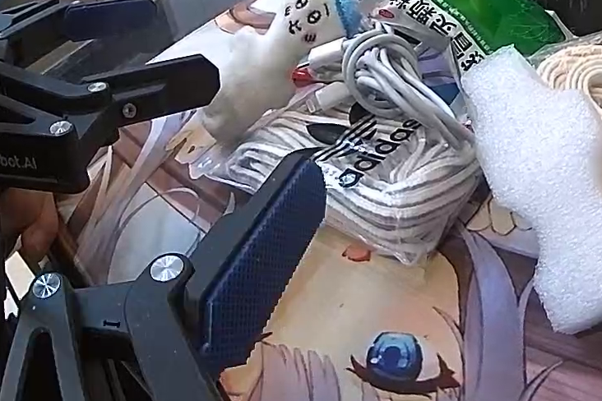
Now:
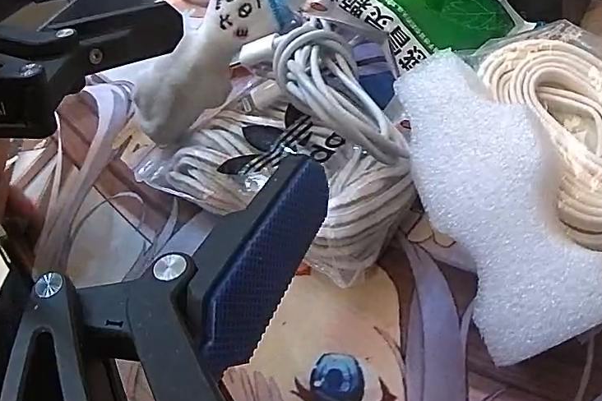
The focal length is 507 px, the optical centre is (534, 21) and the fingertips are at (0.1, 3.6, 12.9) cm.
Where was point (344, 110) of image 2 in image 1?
[419, 93]
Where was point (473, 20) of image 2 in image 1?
[528, 31]
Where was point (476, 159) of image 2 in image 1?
[537, 139]
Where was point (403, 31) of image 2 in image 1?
[466, 37]
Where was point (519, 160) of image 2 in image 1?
[577, 137]
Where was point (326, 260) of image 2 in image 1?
[391, 242]
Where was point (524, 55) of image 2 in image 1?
[577, 58]
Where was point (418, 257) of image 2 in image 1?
[476, 244]
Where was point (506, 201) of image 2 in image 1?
[565, 175]
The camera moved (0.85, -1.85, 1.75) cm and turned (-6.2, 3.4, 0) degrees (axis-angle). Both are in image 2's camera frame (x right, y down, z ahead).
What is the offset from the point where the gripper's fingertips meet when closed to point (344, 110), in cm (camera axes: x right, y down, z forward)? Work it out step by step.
Match in image 1: (419, 93)
Lens distortion: significant, but it mostly cancels in the depth
Corrected for the turn = (419, 93) rotated by (6.2, -3.4, 0) degrees = (388, 38)
Shift in y = 38 − 110 = -72 px
Pixels from centre = 38 − 21 = 17 px
Depth = (focal length × move down − pixels from centre × move ahead) ÷ shift = (507 × (-1.85) − 17 × 1.75) ÷ (-72) = (-937.95 − 29.75) ÷ (-72) = -967.7 ÷ (-72) = 13.4 cm
Right of the camera ≈ -5.3 cm
Down from the camera ≈ 2.5 cm
Offset = (right, down, depth) − fingertips = (-5.3, 2.5, 13.4) − (0.1, 3.6, 12.9) = (-5.4, -1.1, 0.5) cm
Between the fingers? no
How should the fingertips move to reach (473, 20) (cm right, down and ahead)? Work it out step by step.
Match in image 1: (528, 31)
Lens distortion: small
Corrected for the turn = (528, 31) rotated by (6.2, -3.4, 0) degrees = (498, -24)
Shift in y = -24 − 20 = -44 px
Pixels from centre = -24 − 21 = -45 px
Depth = (focal length × move down − pixels from centre × move ahead) ÷ shift = (507 × (-1.85) − (-45) × 1.75) ÷ (-44) = (-937.95 − (-78.75)) ÷ (-44) = -859.2 ÷ (-44) = 19.5 cm
Right of the camera = (x − centre x) × depth ÷ focal length = (473 − 534) × 19.5 ÷ 507 = -2.3 cm
Down from the camera = (y − centre y) × depth ÷ focal length = (20 − 21) × 19.5 ÷ 507 = 0.0 cm
Offset = (right, down, depth) − fingertips = (-2.3, 0.0, 19.5) − (0.1, 3.6, 12.9) = (-2.4, -3.6, 6.6) cm
Between the fingers? no
